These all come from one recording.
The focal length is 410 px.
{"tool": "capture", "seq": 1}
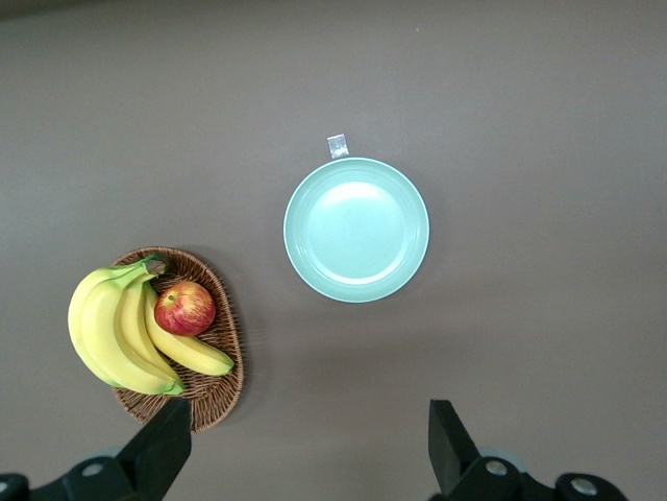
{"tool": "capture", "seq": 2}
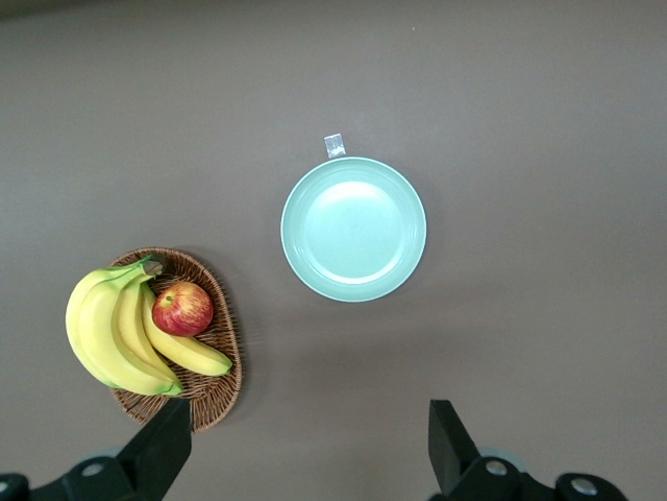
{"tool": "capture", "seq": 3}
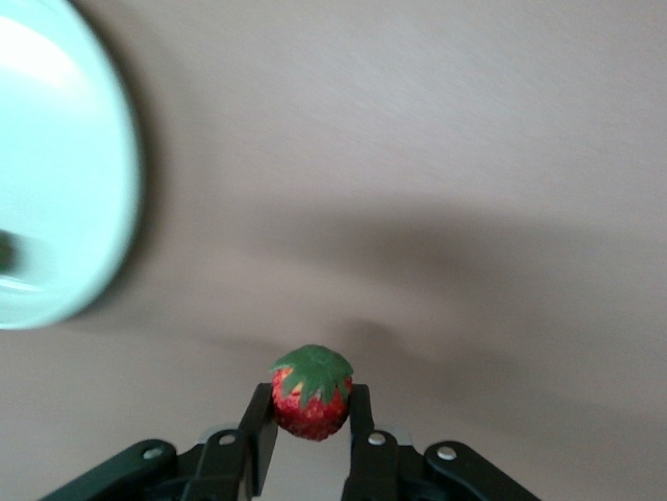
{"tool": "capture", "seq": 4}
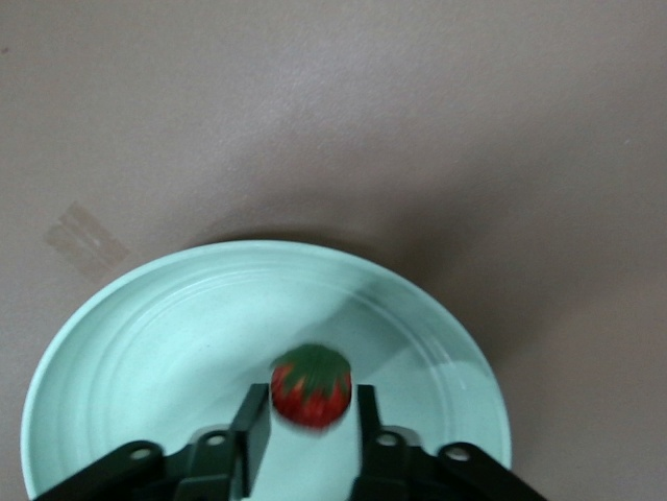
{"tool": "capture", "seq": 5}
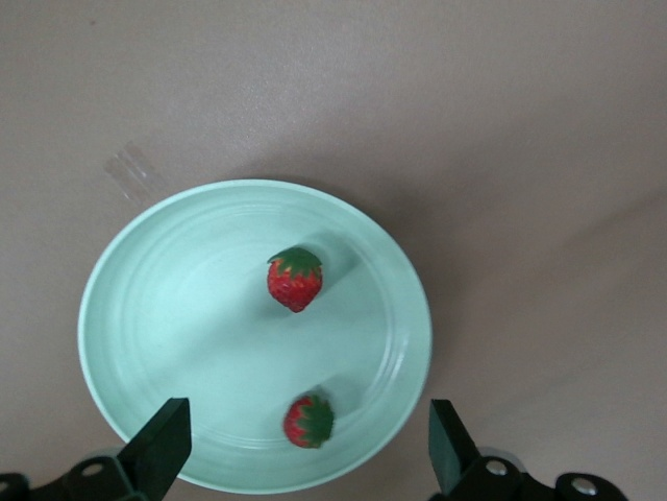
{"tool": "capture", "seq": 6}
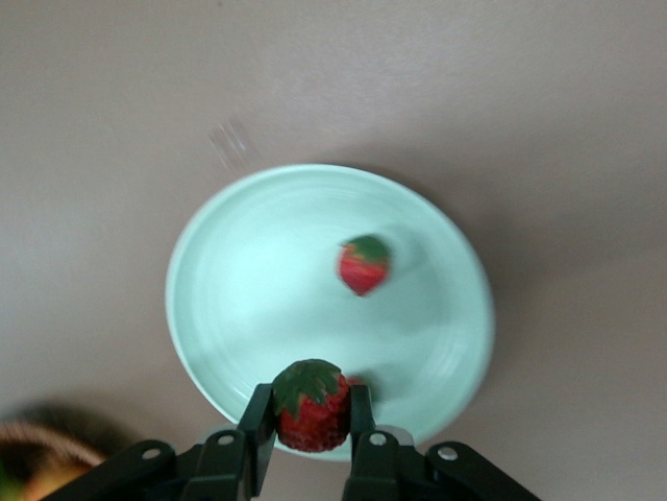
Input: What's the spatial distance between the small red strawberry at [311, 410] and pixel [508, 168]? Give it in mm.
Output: Approx. 171 millimeters
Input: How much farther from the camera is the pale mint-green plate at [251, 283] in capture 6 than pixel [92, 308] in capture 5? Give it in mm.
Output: 49 millimeters
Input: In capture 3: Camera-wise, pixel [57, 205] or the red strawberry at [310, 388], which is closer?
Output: The red strawberry at [310, 388]
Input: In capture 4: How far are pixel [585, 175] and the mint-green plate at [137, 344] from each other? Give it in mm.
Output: Approx. 198 millimeters
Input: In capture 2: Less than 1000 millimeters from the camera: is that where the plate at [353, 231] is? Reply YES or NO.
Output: YES
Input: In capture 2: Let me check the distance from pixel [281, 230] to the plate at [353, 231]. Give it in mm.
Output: Approx. 100 millimeters
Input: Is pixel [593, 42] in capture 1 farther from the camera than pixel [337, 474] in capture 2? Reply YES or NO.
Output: NO
